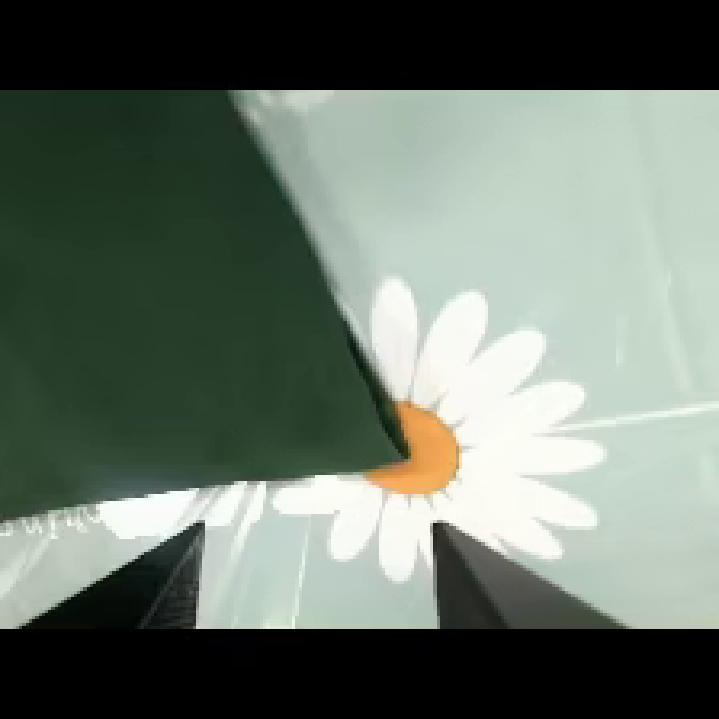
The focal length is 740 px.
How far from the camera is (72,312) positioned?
26.5 centimetres

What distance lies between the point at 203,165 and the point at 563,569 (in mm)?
179

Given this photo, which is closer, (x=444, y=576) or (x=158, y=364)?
(x=444, y=576)

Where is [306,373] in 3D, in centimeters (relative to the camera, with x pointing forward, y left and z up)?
(24.4, 0.2, 0.9)

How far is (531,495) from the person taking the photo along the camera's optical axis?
0.24 meters

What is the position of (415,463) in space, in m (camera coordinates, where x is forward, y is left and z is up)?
(0.248, -0.035, -0.022)

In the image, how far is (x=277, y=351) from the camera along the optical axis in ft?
0.80

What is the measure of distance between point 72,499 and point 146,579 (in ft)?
0.60

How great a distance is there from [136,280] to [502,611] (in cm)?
16.2

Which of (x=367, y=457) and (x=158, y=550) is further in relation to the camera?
(x=367, y=457)

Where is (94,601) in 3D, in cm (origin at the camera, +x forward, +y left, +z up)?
(14.0, 4.1, -3.8)

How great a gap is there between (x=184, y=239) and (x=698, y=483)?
0.573ft

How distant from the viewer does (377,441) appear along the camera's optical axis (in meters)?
0.25

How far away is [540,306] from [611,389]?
0.03 meters

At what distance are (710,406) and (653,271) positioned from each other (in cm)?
4.5

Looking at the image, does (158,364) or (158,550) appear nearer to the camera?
(158,550)

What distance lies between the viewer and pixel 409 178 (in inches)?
7.90

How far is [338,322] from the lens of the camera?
0.23 m

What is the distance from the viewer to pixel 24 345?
283 mm

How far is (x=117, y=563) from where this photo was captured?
1.128ft

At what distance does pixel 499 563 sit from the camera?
0.539ft
